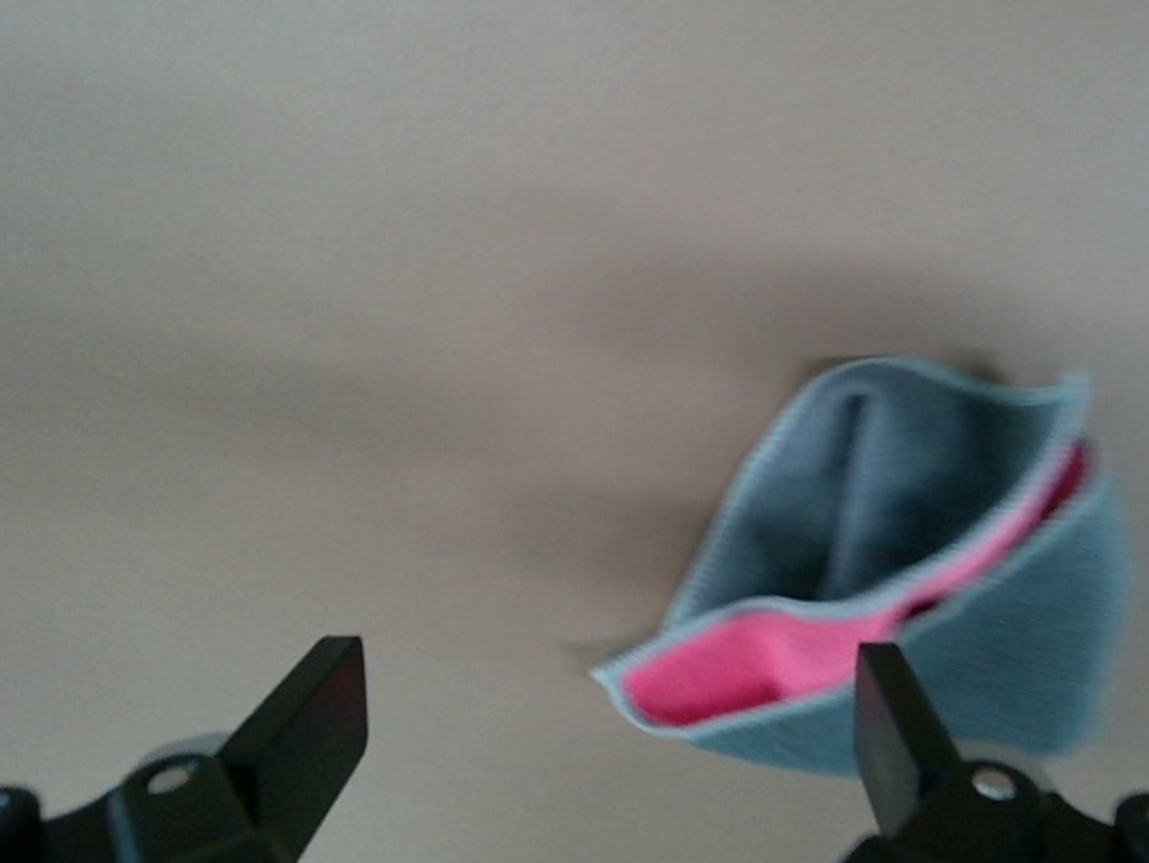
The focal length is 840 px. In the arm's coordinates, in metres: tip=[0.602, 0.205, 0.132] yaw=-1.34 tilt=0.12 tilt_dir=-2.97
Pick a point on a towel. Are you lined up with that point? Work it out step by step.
Towel: pixel (923, 508)
Going straight down, the gripper lands at: (641, 435)
Error right in the picture ≈ 0.095 m
Error up in the picture ≈ -0.020 m
Picture right, in the arm's axes = (cos(yaw), sin(yaw)) = (cos(-1.34), sin(-1.34)) = (0.229, -0.973)
Picture up, in the arm's axes = (-sin(yaw), cos(yaw)) = (0.973, 0.229)
Move = error right * picture right + error up * picture up = 0.095 * (0.229, -0.973) + (-0.020) * (0.973, 0.229) = (0.002, -0.097) m
Target = tip + move = (0.602, 0.205) + (0.002, -0.097) = (0.604, 0.108) m
Length of the move = sqrt(0.002^2 + (-0.097)^2) = 0.097 m
Lined up (within 0.02 m)? 0.097 >= 0.02, so no
